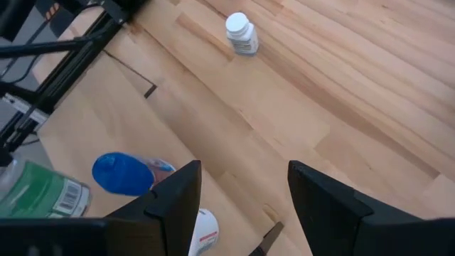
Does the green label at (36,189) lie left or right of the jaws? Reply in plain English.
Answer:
From the hand's current position, the green label at (36,189) is to the left.
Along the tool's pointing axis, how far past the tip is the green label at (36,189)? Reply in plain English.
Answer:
Moving straight along its axis, the tool tip reaches the level of the green label at (36,189) after 0.096 meters.
